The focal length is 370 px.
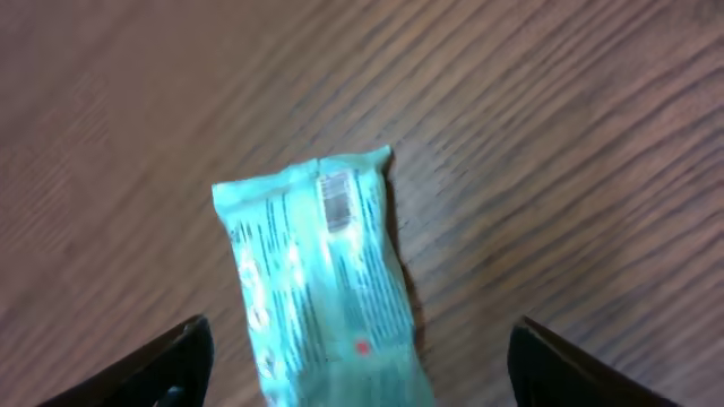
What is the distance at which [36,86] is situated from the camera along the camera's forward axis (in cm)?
22.1

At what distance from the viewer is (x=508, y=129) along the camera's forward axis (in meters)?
0.16

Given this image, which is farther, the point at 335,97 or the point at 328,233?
the point at 335,97

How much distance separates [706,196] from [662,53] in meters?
0.06

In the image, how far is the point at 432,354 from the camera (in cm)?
16.0

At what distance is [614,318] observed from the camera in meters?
0.14

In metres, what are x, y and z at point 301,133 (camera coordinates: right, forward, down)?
(-0.028, 0.181, -0.033)

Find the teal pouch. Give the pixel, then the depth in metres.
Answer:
(322, 287), 0.150 metres

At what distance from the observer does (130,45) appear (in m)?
0.21

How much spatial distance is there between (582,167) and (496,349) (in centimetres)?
8.4

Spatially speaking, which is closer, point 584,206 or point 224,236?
point 584,206

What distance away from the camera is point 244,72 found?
19.0cm

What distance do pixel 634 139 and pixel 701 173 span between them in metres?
0.03

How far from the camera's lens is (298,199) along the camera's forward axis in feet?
0.50

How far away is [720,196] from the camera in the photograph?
14.0 centimetres

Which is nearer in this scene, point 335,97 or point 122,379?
point 122,379

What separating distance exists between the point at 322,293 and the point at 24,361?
193 millimetres

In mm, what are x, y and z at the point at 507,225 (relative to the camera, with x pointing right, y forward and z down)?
(64, 157, 10)
